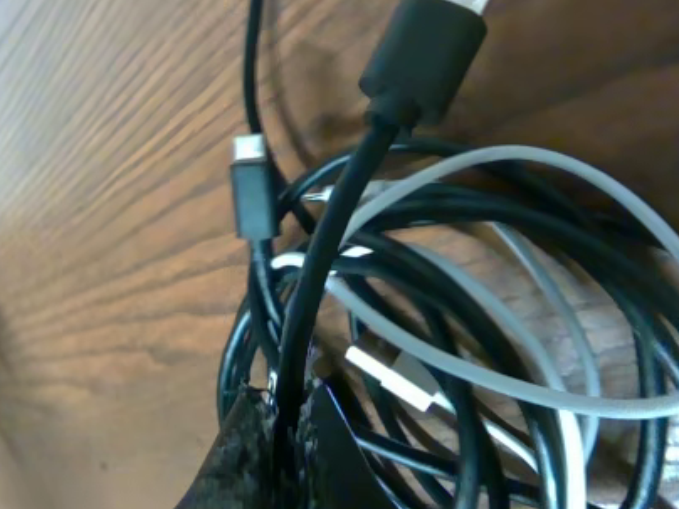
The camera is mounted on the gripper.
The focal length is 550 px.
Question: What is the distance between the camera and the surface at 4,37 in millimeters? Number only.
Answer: 292

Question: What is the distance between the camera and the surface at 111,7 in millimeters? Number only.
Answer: 222

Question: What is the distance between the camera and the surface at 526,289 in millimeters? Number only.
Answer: 140

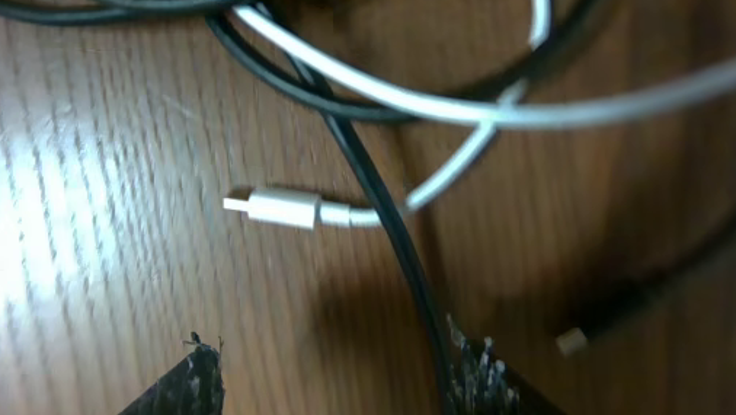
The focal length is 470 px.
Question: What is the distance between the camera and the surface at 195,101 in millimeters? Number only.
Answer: 118

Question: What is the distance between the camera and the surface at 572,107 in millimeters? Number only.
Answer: 125

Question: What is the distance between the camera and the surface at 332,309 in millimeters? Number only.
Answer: 128

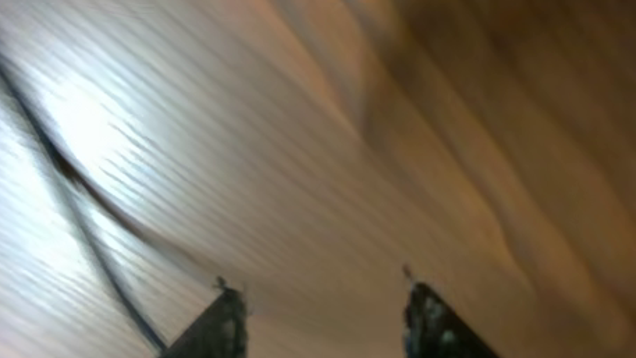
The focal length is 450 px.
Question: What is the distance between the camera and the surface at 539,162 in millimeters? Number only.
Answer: 166

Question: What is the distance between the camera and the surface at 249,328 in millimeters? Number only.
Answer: 191

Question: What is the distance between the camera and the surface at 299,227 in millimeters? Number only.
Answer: 171

